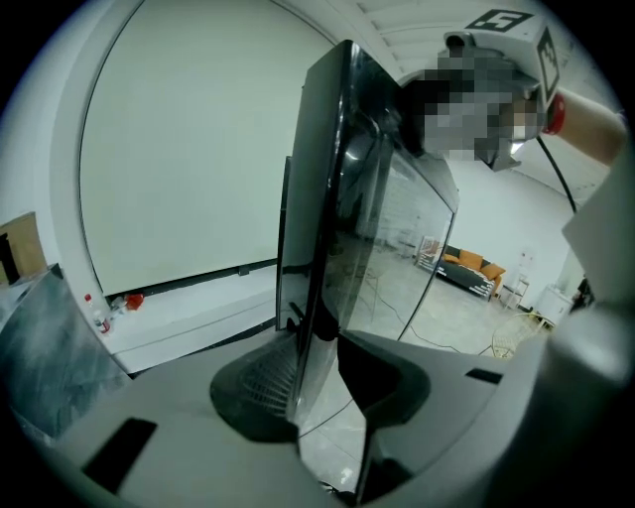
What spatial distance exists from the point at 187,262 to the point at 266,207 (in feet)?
1.944

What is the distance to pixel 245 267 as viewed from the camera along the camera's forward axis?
1042 millimetres

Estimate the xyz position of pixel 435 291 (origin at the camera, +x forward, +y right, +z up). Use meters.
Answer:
(2.011, 1.928, -0.572)

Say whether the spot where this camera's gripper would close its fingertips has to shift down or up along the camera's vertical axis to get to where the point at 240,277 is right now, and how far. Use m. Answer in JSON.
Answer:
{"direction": "down", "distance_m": 0.104}

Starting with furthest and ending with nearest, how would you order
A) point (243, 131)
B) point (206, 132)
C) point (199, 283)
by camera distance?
point (199, 283) → point (243, 131) → point (206, 132)

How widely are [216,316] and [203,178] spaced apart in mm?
765

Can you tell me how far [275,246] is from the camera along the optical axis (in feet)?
3.657

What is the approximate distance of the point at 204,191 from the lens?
0.651 m

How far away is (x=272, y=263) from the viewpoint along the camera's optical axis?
127.4 centimetres

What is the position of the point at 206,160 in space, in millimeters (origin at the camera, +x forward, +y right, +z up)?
(591, -556, 492)

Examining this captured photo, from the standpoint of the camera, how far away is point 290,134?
2.765ft

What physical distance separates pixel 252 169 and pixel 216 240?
47.6cm

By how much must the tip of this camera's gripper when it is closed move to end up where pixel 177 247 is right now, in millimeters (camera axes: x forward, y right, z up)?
(527, -752, 98)

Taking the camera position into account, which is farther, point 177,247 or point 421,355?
point 177,247

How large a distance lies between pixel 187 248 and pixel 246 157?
616 millimetres

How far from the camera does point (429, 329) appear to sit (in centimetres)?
124.8

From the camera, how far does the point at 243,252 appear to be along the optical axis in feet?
3.100

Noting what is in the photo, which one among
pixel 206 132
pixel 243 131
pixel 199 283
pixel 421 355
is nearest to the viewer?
pixel 421 355

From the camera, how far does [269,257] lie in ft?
3.637

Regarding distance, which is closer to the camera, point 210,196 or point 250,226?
point 210,196

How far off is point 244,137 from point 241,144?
45mm

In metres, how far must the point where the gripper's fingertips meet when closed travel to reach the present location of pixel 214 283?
1.065

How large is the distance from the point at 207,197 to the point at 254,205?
0.283m

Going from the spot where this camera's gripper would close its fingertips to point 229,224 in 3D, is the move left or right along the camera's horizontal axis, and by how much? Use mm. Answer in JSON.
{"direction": "left", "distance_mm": 520}

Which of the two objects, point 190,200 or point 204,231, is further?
point 204,231

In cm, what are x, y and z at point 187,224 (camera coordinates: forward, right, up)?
(64.2, -67.9, 16.5)

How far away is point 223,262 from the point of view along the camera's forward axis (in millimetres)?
870
